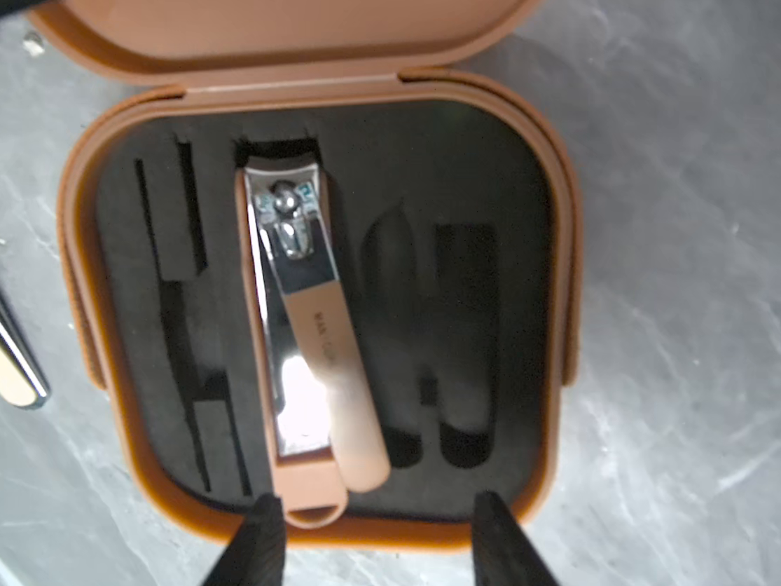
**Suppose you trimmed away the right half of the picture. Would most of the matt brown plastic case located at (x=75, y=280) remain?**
yes

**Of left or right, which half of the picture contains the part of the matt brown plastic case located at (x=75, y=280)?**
left

